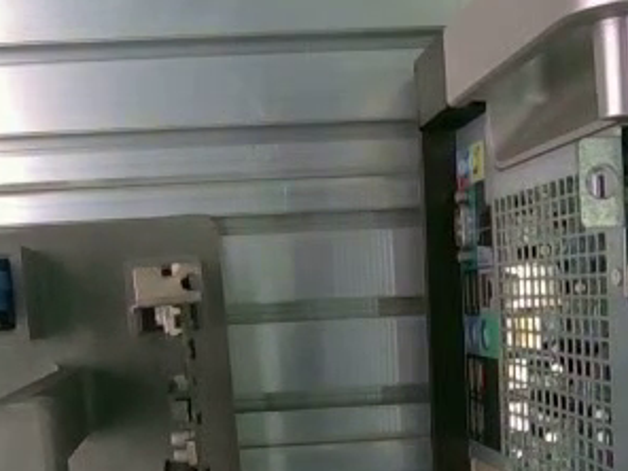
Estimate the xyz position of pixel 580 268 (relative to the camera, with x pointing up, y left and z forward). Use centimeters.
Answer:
(-1.0, -7.9, 26.0)

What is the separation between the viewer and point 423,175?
370mm

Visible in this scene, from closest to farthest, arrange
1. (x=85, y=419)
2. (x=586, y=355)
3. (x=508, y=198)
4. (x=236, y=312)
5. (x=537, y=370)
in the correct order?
1. (x=586, y=355)
2. (x=537, y=370)
3. (x=508, y=198)
4. (x=85, y=419)
5. (x=236, y=312)

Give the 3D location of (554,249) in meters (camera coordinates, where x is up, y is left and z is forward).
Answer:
(-0.005, -0.076, 0.277)

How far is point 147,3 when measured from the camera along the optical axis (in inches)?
14.77

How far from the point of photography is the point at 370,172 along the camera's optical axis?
0.383 meters

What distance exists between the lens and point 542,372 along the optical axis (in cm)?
28.9

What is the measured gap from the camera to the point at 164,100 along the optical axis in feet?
1.223

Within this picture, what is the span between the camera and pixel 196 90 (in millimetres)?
375

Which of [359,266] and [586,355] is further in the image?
[359,266]

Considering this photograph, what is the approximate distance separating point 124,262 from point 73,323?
0.035 metres

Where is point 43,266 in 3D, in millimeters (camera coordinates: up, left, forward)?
(-13, 116, 351)

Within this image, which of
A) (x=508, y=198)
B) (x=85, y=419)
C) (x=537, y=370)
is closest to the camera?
(x=537, y=370)

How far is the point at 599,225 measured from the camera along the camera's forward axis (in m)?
0.233

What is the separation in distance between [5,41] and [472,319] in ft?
0.772

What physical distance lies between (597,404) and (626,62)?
9.6cm

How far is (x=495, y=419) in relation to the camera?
0.331 m

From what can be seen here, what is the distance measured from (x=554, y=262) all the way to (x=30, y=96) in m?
0.231

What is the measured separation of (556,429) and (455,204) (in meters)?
0.119

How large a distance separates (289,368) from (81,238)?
108 millimetres

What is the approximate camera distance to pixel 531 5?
10.00 inches

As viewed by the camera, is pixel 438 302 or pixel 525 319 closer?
pixel 525 319

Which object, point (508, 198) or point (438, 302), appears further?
point (438, 302)
